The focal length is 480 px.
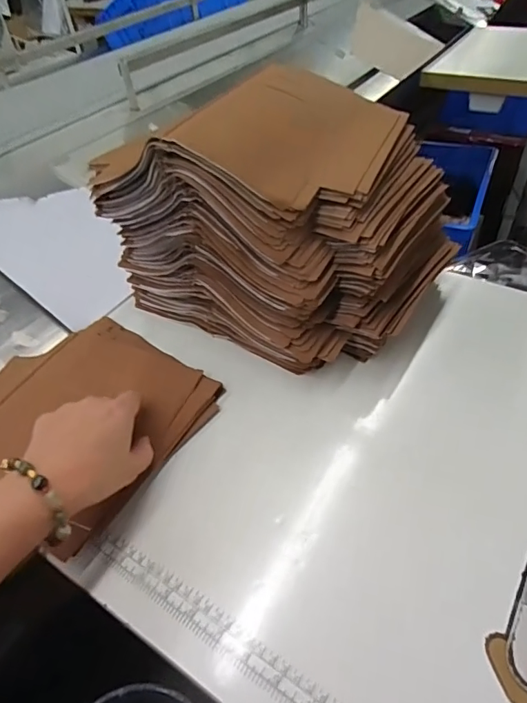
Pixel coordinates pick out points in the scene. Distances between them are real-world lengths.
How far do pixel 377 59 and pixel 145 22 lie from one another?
774 mm

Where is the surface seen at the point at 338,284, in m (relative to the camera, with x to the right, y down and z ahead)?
(0.075, -0.067, 0.483)

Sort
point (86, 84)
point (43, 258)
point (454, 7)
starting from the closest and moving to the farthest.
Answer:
point (43, 258), point (86, 84), point (454, 7)

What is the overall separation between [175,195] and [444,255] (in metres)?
0.312

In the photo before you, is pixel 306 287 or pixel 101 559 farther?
pixel 306 287

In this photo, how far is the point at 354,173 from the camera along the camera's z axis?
0.481 m

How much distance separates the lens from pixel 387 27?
1.537 metres

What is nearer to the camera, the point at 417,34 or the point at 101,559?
the point at 101,559

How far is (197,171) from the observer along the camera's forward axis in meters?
0.441

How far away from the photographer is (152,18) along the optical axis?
156.1cm

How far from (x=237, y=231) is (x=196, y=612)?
0.324m

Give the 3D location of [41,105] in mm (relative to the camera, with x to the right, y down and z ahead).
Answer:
(-544, -601, 1177)

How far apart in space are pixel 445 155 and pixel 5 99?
1.240m

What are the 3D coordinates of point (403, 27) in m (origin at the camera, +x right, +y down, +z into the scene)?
(0.455, -1.052, 1.568)

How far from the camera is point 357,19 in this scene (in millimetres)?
1506

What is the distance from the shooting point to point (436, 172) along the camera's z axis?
55.4 centimetres

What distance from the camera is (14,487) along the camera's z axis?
33.2cm

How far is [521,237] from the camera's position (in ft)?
5.306

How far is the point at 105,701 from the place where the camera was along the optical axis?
717mm

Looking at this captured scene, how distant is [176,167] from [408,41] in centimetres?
144.5

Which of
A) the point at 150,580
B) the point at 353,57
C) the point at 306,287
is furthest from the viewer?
the point at 353,57

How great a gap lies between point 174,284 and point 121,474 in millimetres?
238

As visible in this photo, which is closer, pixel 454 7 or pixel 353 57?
pixel 353 57
